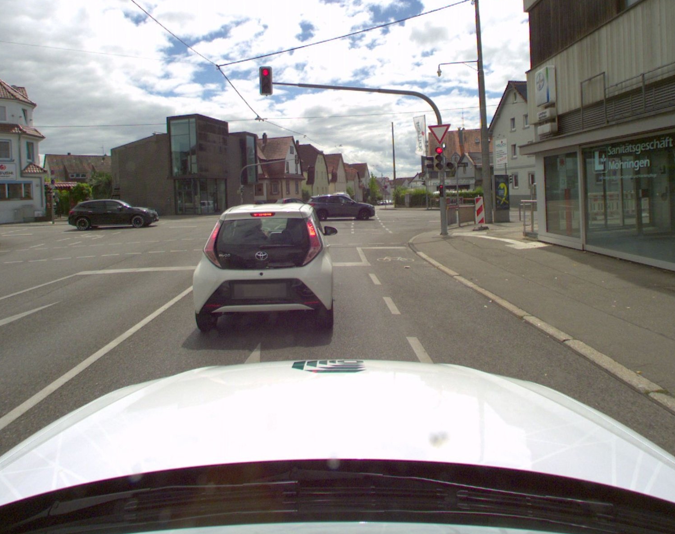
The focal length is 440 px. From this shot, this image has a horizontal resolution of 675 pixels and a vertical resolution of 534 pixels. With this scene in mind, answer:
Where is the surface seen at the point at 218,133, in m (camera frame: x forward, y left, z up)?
(43.56, 12.55, 13.70)

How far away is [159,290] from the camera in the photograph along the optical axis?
7484mm

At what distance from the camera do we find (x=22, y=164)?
34.6 m

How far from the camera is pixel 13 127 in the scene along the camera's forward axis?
33.7 meters

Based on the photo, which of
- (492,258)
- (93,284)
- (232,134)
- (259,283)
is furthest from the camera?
(232,134)

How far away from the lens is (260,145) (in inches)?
2509

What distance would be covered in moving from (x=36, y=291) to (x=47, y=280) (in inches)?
50.8

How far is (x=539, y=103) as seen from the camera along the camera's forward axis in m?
10.3

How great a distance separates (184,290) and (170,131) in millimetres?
38921

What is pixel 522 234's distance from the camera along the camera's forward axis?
13711 millimetres

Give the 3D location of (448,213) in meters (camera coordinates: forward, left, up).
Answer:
(19.64, -4.95, 2.44)

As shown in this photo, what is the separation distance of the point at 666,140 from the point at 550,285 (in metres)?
3.00

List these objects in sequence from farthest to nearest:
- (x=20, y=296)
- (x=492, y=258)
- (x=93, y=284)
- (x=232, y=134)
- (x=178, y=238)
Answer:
(x=232, y=134) → (x=178, y=238) → (x=492, y=258) → (x=93, y=284) → (x=20, y=296)

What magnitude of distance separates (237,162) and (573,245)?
43.9m

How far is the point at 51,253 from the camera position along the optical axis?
15.0 metres

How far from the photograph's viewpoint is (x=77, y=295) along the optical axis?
7.45m

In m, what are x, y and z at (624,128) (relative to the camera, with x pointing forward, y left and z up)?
(7.47, -4.96, 2.39)

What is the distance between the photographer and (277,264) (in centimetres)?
500

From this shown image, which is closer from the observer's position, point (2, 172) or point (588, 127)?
point (588, 127)

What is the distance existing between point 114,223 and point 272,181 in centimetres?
3842

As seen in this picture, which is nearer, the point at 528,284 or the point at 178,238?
the point at 528,284

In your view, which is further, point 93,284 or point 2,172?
point 2,172

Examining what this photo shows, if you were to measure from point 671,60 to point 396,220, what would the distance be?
20520 millimetres
